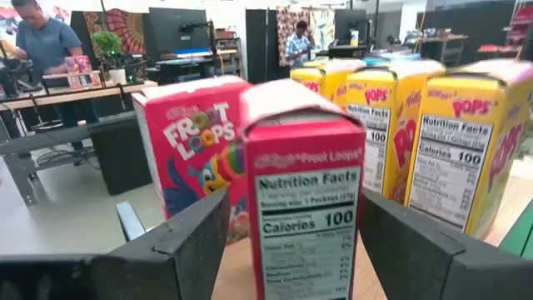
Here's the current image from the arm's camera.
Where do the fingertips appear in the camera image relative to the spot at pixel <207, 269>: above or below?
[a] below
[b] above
[b] above
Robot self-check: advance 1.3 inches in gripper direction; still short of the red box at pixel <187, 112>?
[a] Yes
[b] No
[a] Yes
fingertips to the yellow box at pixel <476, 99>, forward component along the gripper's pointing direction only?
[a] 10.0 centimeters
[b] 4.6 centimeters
[b] 4.6 centimeters
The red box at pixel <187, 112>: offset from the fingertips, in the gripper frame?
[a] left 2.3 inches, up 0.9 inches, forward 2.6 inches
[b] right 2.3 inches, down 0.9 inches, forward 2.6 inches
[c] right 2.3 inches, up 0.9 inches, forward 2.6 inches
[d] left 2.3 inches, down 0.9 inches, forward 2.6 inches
[a] left 2.3 inches, up 0.9 inches, forward 2.6 inches
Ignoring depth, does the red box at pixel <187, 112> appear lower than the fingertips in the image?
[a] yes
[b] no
[b] no
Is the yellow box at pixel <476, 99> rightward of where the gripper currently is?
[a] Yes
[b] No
[a] Yes
